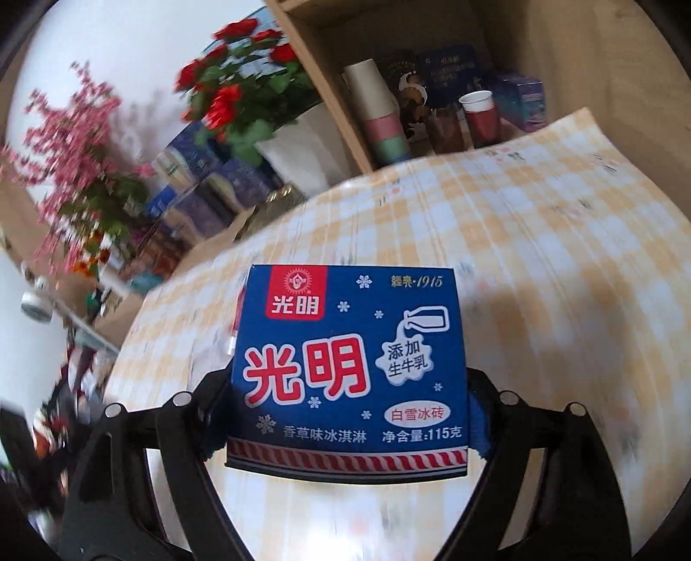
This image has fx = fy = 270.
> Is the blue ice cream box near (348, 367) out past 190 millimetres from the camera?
No.
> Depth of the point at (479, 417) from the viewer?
Depth: 6.8 centimetres.
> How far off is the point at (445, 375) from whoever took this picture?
It's roughly 8.0 centimetres from the lens.
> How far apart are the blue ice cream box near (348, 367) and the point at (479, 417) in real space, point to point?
4.6 centimetres or so.
